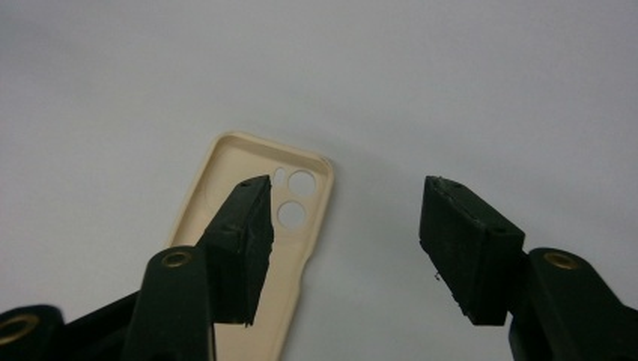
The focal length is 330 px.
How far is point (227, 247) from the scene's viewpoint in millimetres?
71

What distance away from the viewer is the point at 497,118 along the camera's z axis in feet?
0.713

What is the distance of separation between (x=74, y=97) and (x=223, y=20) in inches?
4.59

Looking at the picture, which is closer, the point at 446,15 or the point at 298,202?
the point at 298,202

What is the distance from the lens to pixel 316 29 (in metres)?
0.237

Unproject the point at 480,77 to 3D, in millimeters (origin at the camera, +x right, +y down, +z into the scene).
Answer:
(113, -72, 225)

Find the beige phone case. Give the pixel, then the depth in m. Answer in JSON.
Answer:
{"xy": [286, 260], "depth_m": 0.193}

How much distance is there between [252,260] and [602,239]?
8.78 inches

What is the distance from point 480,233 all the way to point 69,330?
3.28 inches

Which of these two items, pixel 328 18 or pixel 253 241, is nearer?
pixel 253 241

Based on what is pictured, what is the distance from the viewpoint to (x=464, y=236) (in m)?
0.079

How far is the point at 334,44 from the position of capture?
0.233 m

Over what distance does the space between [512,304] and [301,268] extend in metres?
0.131

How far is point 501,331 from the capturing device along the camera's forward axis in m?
0.182

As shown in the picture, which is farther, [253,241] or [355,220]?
[355,220]

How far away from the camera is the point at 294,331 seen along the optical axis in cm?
18.3

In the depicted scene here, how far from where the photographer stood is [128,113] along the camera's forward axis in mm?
220

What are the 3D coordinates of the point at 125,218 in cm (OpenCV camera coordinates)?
(-11.8, 2.3, 20.0)
